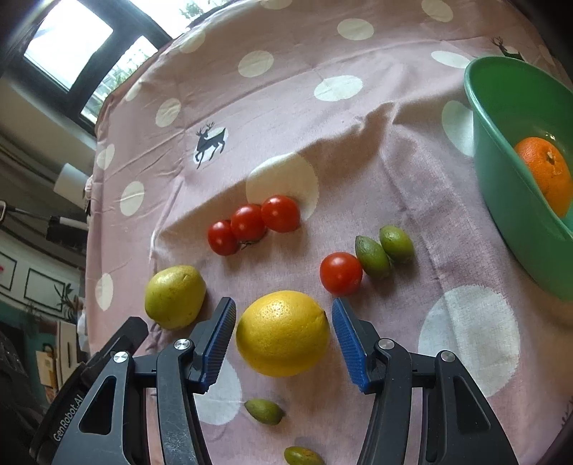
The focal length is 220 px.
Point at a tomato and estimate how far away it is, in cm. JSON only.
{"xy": [341, 270], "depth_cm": 12.4}
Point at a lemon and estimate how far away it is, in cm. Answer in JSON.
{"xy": [283, 333], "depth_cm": 9.9}
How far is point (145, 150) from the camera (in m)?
0.336
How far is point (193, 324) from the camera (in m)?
0.185
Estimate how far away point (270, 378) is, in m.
0.138
